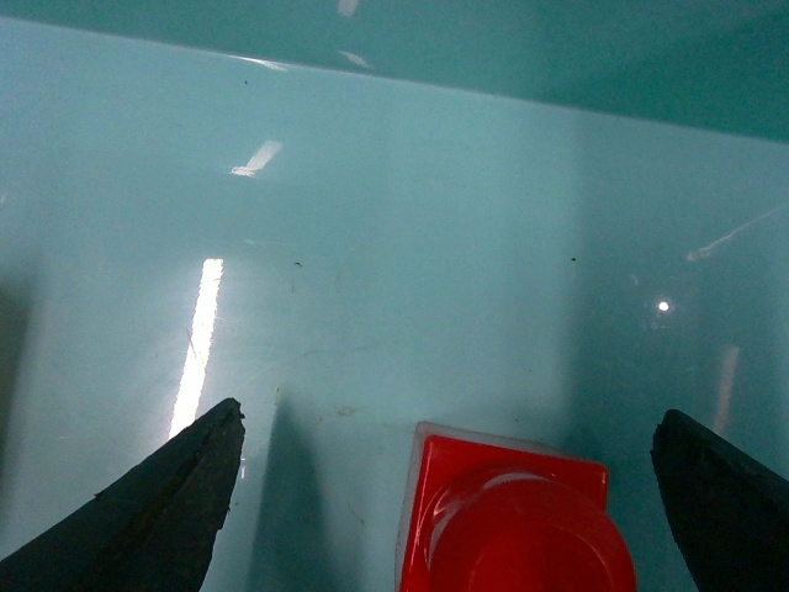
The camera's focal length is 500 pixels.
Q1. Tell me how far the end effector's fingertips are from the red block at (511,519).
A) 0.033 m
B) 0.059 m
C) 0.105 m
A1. A

